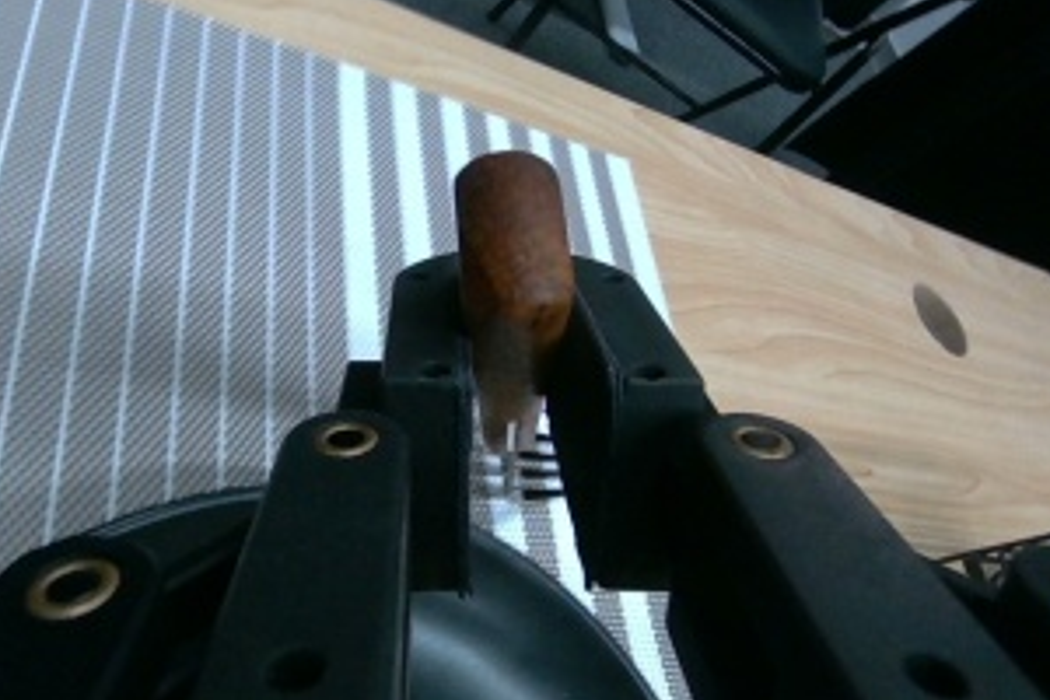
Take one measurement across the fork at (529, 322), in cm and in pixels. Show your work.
True size: about 1.2 cm
Opposite edges: (468, 328), (569, 319)
Size in the image = sqrt((569 - 468)^2 + (328 - 319)^2) = 101 px
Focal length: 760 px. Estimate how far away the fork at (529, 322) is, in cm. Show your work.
Distance from the camera = focal length * true size / size in the image = 760 * 1.2 / 101 = 9.0 cm
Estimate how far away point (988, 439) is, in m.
0.420
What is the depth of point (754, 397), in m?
0.326
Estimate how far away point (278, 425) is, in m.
0.209
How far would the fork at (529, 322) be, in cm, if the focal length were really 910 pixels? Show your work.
Distance from the camera = focal length * true size / size in the image = 910 * 1.2 / 101 = 10.8 cm
